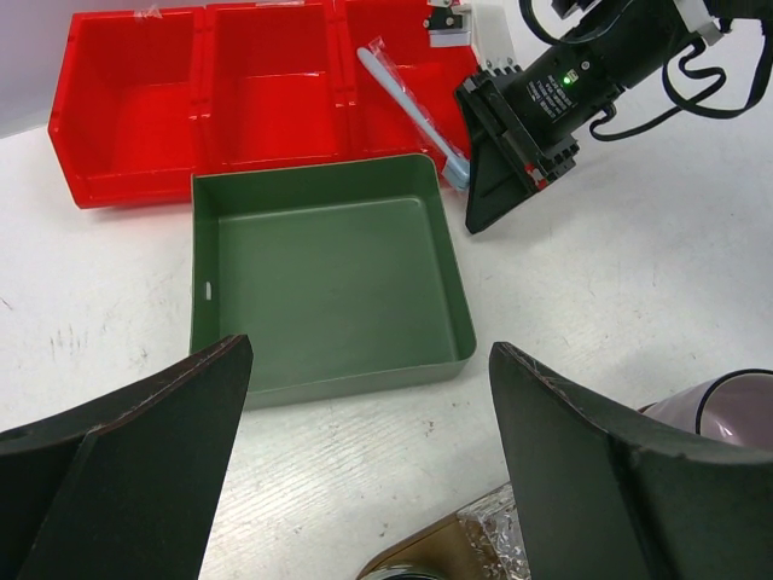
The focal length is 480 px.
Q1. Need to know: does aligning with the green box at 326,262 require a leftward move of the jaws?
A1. yes

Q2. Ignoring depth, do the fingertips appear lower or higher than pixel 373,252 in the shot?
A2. lower

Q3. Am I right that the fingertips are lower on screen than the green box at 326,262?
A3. yes

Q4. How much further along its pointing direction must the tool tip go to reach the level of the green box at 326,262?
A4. about 20.6 cm

